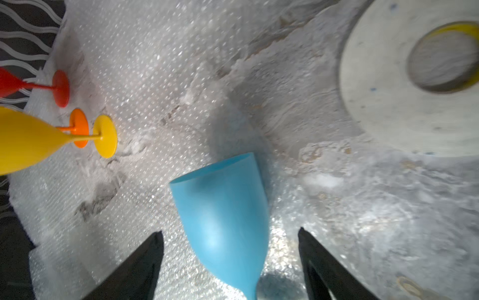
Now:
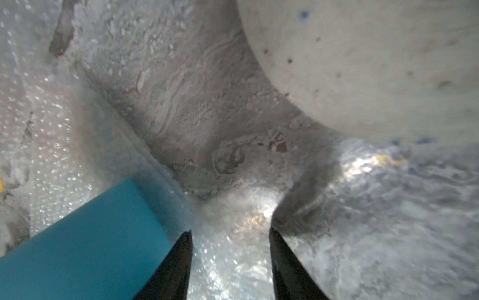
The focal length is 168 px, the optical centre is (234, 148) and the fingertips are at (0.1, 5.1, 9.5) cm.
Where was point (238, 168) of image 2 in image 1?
[316, 160]
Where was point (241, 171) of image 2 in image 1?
[317, 162]
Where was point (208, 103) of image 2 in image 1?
[306, 121]
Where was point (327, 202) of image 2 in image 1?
[372, 187]
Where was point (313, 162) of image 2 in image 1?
[366, 162]
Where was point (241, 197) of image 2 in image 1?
[314, 179]
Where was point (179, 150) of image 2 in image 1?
[277, 144]
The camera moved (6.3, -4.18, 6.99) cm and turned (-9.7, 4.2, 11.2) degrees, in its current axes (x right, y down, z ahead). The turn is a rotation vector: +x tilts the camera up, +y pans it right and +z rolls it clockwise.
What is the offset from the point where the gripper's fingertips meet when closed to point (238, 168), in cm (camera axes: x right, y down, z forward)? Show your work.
In image 1: (316, 160)
Lens distortion: small
Without the rotation = (316, 160) rotated by (9.7, -4.2, -11.2) degrees = (300, 117)
Parallax in x = 300 - 238 = 62 px
Pixels from centre = 300 - 234 = 66 px
Depth = (focal length · move right - pixels from centre · move ahead) / parallax = (168 · 6.3 - 66 · 6.99) / 62 = (1058.4 - 461.34) / 62 = 597.06 / 62 = 9.6 cm
Right of the camera = (x - centre x) · depth / focal length = (238 - 234) · 9.6 / 168 = 0.2 cm
Down from the camera = (y - centre y) · depth / focal length = (168 - 148) · 9.6 / 168 = 1.1 cm
Offset = (right, down, depth) - fingertips = (0.2, 1.1, 9.6) - (0.1, 5.1, 9.5) = (0.1, -4.0, 0.1) cm
If I closed now, would that point be between the fingertips? no
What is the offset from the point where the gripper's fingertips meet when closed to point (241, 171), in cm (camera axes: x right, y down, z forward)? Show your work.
In image 1: (317, 162)
Lens distortion: small
Without the rotation = (317, 162) rotated by (9.7, -4.2, -11.2) degrees = (301, 119)
Parallax in x = 301 - 241 = 60 px
Pixels from centre = 301 - 234 = 67 px
Depth = (focal length · move right - pixels from centre · move ahead) / parallax = (168 · 6.3 - 67 · 6.99) / 60 = (1058.4 - 468.33) / 60 = 590.07 / 60 = 9.8 cm
Right of the camera = (x - centre x) · depth / focal length = (241 - 234) · 9.8 / 168 = 0.4 cm
Down from the camera = (y - centre y) · depth / focal length = (171 - 148) · 9.8 / 168 = 1.3 cm
Offset = (right, down, depth) - fingertips = (0.4, 1.3, 9.8) - (0.1, 5.1, 9.5) = (0.3, -3.8, 0.3) cm
If I closed now, would that point be between the fingertips? no
